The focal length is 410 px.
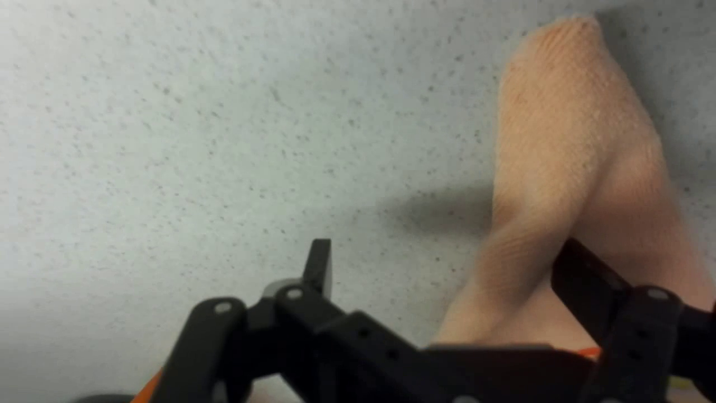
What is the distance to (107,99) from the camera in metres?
0.186

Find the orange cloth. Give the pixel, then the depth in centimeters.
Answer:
[560, 123], 14.1 centimeters

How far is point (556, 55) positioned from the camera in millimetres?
137

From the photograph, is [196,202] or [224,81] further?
[196,202]

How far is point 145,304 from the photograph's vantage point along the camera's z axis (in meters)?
0.278

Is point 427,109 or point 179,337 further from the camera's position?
point 427,109

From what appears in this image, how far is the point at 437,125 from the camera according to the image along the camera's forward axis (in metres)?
0.169

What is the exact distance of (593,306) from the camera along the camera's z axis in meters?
0.132

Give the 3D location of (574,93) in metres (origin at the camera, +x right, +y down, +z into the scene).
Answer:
(0.072, -0.036, 0.137)

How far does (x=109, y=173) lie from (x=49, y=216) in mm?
62

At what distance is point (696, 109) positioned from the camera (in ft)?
0.490

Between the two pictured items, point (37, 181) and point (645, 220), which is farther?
point (37, 181)

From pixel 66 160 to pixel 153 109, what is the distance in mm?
67

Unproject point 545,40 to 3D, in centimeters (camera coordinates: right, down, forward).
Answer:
(6.2, -5.5, 13.8)

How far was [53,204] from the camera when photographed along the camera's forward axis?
9.17 inches

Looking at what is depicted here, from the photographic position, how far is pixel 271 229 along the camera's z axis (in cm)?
21.9

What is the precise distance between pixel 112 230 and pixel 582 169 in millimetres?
243

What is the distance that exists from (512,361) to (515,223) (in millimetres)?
78

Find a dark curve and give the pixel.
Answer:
[103, 398]
